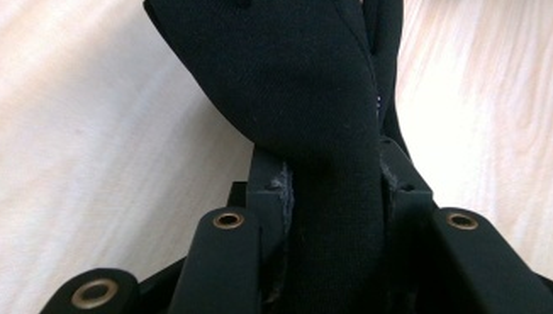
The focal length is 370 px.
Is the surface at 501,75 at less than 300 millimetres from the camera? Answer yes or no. Yes.
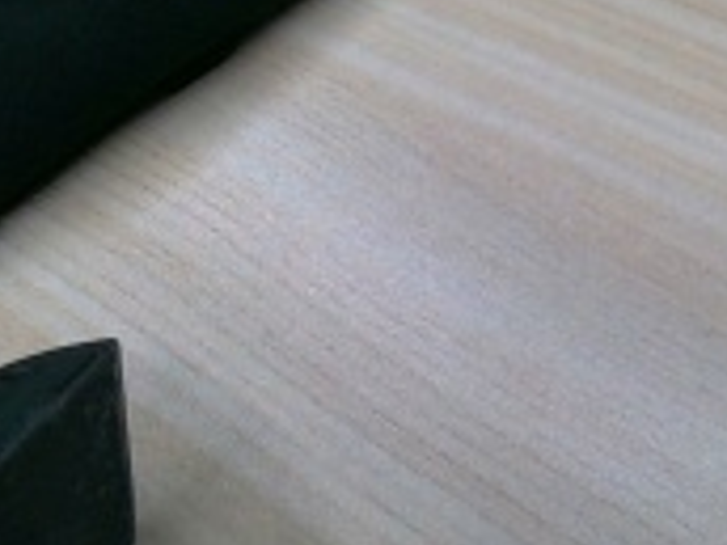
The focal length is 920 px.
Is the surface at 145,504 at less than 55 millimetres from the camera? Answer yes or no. No.
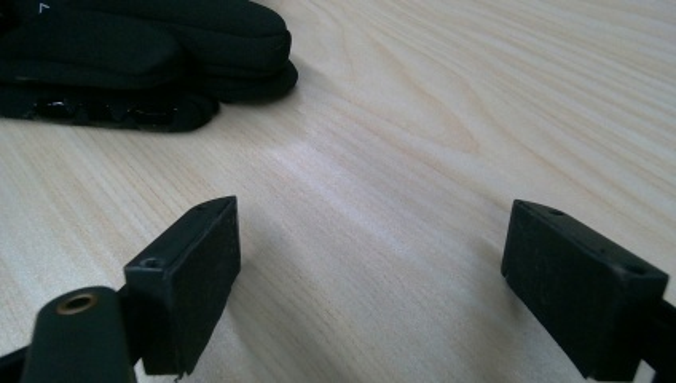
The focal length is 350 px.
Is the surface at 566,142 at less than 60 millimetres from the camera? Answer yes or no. No.
